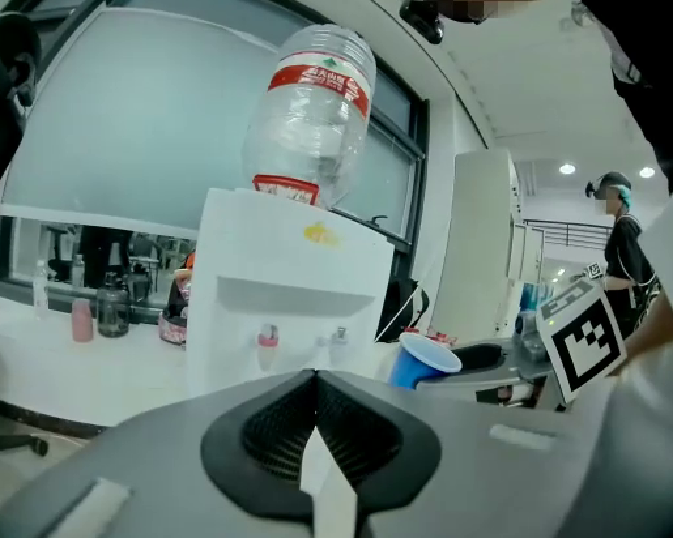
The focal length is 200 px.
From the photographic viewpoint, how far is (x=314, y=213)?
9.22 inches

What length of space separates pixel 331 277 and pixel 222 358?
7.05 inches

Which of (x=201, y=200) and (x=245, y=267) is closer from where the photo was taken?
(x=245, y=267)

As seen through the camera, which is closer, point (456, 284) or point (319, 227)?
point (319, 227)

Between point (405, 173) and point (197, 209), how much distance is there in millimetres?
1498

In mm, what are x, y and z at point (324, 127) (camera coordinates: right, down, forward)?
(-14, -231, 284)

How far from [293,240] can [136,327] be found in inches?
31.76

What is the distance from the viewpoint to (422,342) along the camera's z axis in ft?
0.722

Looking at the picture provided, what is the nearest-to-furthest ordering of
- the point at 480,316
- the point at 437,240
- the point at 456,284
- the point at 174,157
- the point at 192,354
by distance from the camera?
the point at 192,354
the point at 174,157
the point at 480,316
the point at 456,284
the point at 437,240

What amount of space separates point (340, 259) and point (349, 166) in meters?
0.198

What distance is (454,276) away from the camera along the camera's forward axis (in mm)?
1264

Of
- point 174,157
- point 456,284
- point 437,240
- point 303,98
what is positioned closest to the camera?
point 303,98

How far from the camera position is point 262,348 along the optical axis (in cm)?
20.7

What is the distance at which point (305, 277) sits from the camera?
235 millimetres

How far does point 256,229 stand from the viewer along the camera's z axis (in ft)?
0.648

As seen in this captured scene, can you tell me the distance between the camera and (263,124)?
276 millimetres

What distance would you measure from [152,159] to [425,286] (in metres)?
1.735

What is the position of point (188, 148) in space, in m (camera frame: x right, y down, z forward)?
(-0.627, -0.546, 0.650)

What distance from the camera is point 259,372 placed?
0.251 m

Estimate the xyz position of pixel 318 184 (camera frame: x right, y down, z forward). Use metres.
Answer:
(-0.026, -0.130, 0.290)

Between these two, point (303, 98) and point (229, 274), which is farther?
point (303, 98)

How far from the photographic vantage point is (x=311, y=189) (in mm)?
286

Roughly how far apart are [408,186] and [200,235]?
168.0 cm
